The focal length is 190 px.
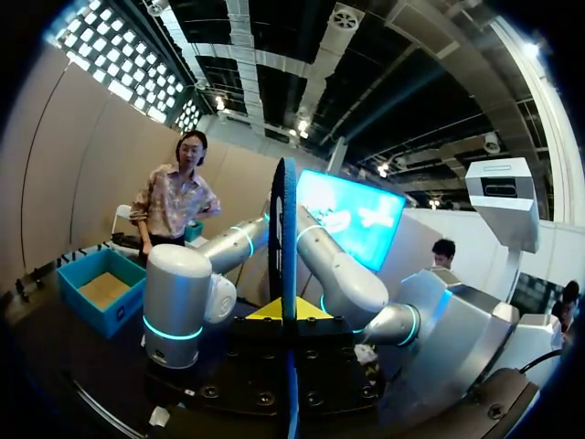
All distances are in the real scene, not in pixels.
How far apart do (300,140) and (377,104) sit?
407.3cm

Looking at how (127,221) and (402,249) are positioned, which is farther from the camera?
(402,249)

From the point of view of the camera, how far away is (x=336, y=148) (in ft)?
22.344

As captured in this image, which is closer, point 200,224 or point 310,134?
point 200,224

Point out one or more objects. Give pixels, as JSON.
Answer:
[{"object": "insole", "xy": [286, 229]}]

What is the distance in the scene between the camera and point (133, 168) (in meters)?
1.784

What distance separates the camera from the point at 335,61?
290.1 centimetres

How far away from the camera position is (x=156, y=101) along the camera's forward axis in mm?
4489

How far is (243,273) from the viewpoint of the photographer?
227.9 cm

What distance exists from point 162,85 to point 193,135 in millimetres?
6637

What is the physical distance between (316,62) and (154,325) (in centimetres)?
472.4

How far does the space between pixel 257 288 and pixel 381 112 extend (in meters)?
5.230

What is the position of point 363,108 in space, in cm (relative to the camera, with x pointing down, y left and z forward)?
(-329.1, -205.8, 453.5)

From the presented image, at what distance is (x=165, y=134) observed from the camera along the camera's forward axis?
6.887 ft

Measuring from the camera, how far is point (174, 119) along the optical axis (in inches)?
228.83

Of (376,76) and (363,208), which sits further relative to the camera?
(376,76)

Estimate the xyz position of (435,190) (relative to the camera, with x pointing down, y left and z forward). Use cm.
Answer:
(-134.8, -588.6, 620.4)

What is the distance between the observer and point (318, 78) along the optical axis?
3636 millimetres
